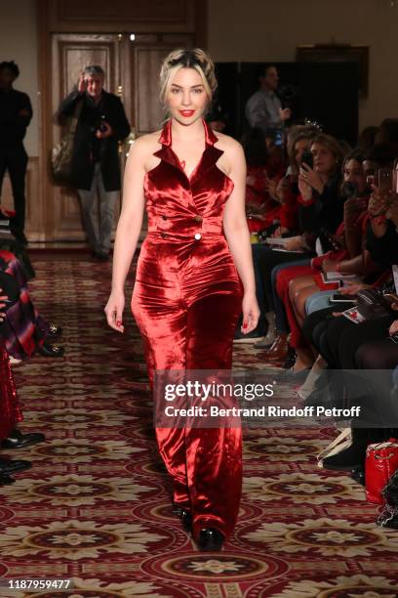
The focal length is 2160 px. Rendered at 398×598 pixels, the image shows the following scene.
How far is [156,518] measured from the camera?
26.2 feet

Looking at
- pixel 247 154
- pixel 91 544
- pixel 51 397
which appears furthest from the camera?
pixel 247 154

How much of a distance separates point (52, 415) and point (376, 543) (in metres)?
3.99

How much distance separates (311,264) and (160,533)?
5623 millimetres

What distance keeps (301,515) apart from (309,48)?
18771 mm

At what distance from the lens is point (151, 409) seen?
11295 mm

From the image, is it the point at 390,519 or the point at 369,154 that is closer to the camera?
the point at 390,519

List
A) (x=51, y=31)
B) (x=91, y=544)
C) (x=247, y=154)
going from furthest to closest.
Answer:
(x=51, y=31)
(x=247, y=154)
(x=91, y=544)

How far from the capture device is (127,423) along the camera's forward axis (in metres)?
10.8

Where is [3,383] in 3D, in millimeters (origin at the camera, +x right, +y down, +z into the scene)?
(-832, 359, 9192)

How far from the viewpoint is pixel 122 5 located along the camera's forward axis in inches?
1039

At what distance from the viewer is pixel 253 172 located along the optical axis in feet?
59.6

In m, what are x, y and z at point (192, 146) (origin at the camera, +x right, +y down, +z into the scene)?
(-0.02, -0.54, 7.59)

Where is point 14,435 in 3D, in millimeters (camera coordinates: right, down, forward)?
(-854, 629, 9994)

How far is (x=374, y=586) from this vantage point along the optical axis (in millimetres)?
6624

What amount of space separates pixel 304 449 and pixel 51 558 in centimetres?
291

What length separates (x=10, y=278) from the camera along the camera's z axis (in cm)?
1341

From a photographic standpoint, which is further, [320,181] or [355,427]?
[320,181]

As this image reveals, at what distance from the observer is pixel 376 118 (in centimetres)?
2721

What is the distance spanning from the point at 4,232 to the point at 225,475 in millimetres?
7409

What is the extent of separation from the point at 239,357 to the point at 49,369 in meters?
1.26

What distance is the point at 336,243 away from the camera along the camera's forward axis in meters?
12.9

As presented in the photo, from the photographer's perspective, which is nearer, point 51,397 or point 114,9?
point 51,397
